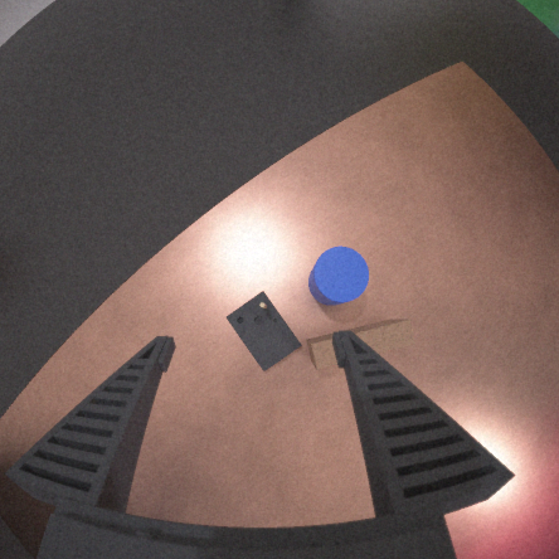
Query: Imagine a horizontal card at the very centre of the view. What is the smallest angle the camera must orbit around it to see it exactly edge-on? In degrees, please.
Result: 82
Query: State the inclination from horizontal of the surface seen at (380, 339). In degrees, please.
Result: 0
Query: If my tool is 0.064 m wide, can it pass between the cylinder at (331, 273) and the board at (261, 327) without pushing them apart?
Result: No
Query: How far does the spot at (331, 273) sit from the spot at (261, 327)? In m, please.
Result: 0.099
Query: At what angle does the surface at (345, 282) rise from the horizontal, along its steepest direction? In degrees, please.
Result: 0
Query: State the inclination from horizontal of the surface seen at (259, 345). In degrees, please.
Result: 0
